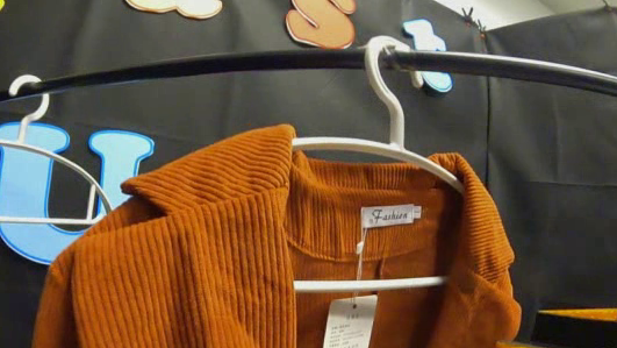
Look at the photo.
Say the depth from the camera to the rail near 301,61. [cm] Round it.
27
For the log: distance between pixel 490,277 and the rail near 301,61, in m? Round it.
0.24
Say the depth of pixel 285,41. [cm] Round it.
87
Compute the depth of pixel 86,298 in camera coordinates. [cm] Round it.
12
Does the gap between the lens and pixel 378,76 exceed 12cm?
Yes
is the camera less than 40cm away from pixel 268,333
Yes
